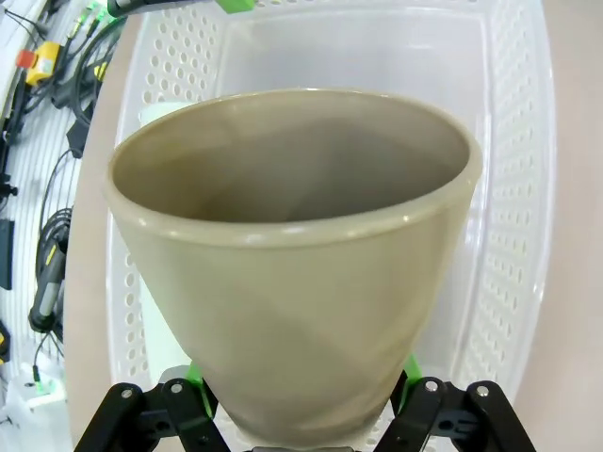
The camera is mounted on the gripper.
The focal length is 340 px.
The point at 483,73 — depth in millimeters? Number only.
189
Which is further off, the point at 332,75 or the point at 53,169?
point at 53,169
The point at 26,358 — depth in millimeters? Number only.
518
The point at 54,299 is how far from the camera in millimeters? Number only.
442
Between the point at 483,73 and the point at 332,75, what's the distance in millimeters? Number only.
105
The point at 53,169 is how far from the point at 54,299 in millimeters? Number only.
234
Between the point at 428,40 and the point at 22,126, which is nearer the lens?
point at 428,40
